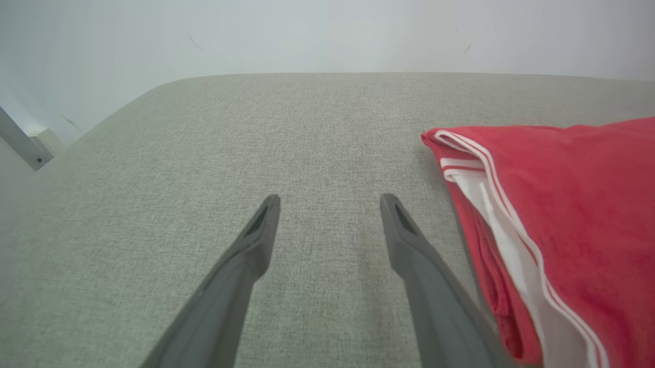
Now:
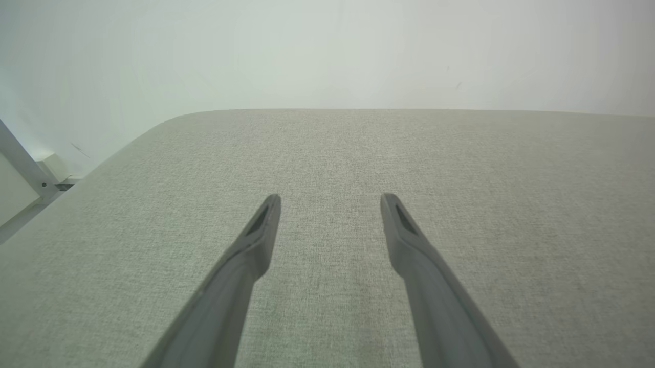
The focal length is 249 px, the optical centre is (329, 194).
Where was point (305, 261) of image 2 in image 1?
[304, 254]
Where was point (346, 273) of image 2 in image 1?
[347, 268]
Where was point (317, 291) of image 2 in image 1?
[316, 287]
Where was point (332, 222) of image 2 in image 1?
[334, 212]
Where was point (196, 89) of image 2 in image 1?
[192, 62]
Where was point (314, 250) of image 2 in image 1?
[314, 242]
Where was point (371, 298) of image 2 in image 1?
[373, 296]
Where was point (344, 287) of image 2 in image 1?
[344, 283]
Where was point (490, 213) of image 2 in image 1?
hidden
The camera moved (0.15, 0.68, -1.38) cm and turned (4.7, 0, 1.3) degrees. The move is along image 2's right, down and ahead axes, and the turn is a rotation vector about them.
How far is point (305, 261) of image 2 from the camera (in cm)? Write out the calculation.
In image 1: (304, 254)
Lens distortion: small
Without the rotation = (304, 254) rotated by (-4.7, 0, -1.3) degrees = (305, 277)
Disparity in y = 277 − 261 = 16 px
Pixels from centre = 277 − 194 = 83 px
Depth = (focal length × move down − pixels from centre × move ahead) ÷ disparity = (249 × 0.68 − 83 × (-1.38)) ÷ 16 = (169.32 − (-114.54)) ÷ 16 = 283.86 ÷ 16 = 17.7 cm
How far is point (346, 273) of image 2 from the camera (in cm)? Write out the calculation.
In image 1: (347, 268)
Lens distortion: small
Without the rotation = (347, 268) rotated by (-4.7, 0, -1.3) degrees = (349, 290)
Disparity in y = 290 − 273 = 17 px
Pixels from centre = 290 − 194 = 96 px
Depth = (focal length × move down − pixels from centre × move ahead) ÷ disparity = (249 × 0.68 − 96 × (-1.38)) ÷ 17 = (169.32 − (-132.48)) ÷ 17 = 301.8 ÷ 17 = 17.8 cm
